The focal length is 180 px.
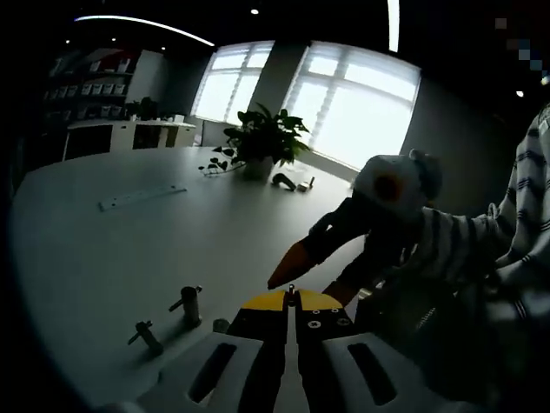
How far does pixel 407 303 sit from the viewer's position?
0.22 metres

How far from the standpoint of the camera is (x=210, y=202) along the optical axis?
526mm

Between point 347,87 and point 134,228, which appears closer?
point 134,228

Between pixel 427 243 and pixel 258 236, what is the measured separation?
1.169 feet

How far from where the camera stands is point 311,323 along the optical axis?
7.1cm

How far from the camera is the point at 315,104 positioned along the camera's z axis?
7.475 ft

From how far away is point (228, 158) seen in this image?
43.39 inches

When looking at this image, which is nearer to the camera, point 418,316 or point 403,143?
point 418,316

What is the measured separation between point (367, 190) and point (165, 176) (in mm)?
662

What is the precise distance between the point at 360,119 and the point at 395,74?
37.45 inches

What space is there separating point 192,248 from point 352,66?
286.5cm

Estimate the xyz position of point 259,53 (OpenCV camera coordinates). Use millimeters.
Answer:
(-348, -2805, 2505)

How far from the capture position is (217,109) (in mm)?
3136

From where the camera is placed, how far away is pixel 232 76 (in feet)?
9.36

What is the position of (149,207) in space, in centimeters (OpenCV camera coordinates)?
(-32.4, 0.0, 39.2)

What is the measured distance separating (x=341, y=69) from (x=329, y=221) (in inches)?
110.22

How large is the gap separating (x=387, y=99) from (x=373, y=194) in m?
2.58

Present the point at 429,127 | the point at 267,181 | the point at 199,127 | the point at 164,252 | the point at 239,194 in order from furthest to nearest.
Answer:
the point at 199,127, the point at 429,127, the point at 267,181, the point at 239,194, the point at 164,252

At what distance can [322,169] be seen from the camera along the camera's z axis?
239.3cm

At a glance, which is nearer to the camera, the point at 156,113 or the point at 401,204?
the point at 401,204

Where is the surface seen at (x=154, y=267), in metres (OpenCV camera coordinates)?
(-0.207, 0.101, 0.251)

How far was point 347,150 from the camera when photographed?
88.17 inches

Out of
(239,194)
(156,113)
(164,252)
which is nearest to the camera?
(164,252)
